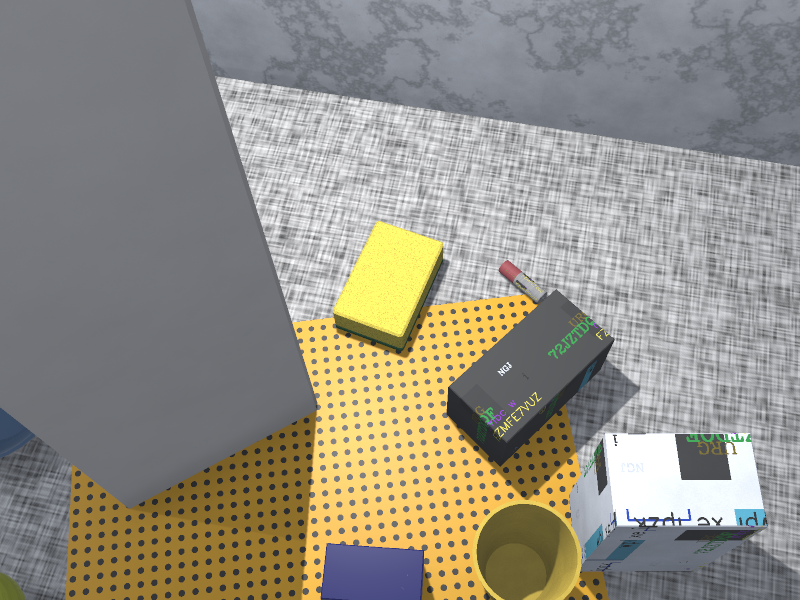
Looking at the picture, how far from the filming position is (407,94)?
40.93 inches

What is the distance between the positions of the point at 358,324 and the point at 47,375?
322 mm

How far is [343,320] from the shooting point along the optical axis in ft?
2.592

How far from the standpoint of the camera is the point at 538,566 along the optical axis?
2.320 ft

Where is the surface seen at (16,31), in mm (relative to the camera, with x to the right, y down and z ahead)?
(-142, -99, 320)

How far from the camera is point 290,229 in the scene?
34.09 inches

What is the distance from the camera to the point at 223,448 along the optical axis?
2.424 ft

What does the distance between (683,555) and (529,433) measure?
15.8 cm

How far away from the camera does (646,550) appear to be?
0.629 metres

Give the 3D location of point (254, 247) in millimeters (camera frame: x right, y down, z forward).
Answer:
(-87, -31, 516)

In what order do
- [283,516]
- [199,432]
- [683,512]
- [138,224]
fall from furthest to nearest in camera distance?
[283,516]
[199,432]
[683,512]
[138,224]

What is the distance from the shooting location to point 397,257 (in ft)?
2.649

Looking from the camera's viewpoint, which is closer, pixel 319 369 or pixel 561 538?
pixel 561 538

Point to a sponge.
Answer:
[389,285]

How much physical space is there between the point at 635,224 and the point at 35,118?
632mm

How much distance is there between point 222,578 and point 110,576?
3.67 inches

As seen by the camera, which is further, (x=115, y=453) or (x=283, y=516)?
(x=283, y=516)

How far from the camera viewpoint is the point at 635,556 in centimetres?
64.9
